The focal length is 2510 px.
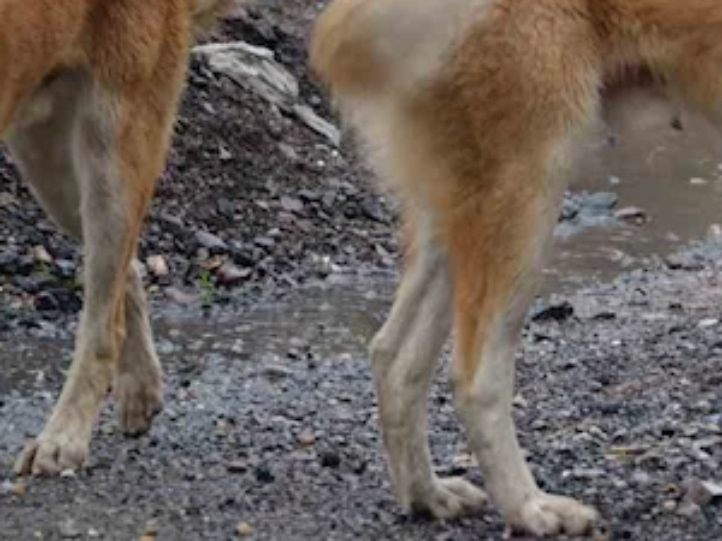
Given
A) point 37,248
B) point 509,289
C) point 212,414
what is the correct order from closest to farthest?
point 509,289
point 212,414
point 37,248

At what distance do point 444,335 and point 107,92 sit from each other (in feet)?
4.26

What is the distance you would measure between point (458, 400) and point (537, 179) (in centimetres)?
58

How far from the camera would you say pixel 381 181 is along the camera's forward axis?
641 centimetres

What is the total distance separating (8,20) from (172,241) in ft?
8.57

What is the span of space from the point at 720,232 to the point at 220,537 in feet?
12.3

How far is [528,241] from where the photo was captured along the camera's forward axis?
6.06 meters

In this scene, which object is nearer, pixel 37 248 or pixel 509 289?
pixel 509 289

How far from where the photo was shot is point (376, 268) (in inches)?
357

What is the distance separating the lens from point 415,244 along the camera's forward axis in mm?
6348

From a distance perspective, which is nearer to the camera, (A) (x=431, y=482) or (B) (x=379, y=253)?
(A) (x=431, y=482)

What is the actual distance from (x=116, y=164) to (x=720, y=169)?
4061mm

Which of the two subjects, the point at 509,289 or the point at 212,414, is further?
the point at 212,414

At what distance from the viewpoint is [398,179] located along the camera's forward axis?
6.24m

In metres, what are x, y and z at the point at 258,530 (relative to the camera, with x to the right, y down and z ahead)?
(-0.25, 0.64, 6.22)

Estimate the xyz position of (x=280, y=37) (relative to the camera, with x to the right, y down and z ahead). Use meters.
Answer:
(-0.34, -0.99, 10.73)

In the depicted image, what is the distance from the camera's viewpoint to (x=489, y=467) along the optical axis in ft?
20.2

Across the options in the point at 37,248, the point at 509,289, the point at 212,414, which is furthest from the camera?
the point at 37,248

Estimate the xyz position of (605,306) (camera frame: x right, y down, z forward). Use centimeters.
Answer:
(82, 12, 839)

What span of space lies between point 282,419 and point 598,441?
939 millimetres

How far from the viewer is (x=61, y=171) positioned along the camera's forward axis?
7.22 meters

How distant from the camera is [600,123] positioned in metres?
6.22

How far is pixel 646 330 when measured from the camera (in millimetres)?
8043
